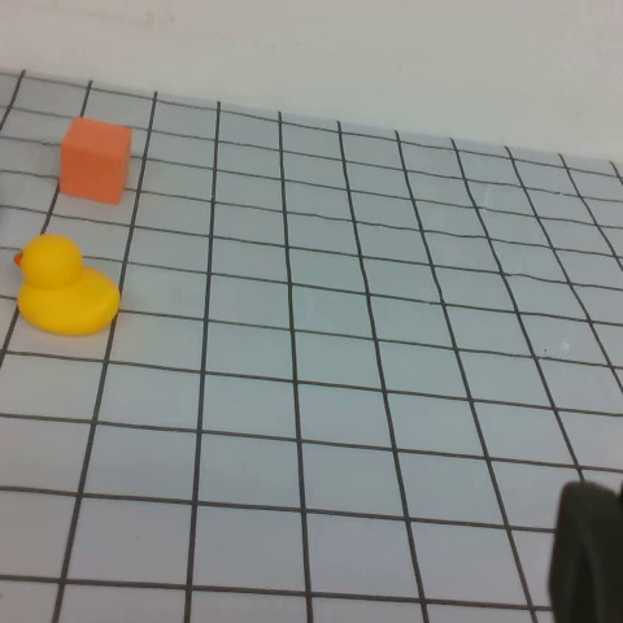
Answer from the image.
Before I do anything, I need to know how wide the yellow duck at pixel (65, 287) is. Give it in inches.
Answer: Looks like 1.9 inches.
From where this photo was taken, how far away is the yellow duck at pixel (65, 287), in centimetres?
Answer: That's 35.9 centimetres.
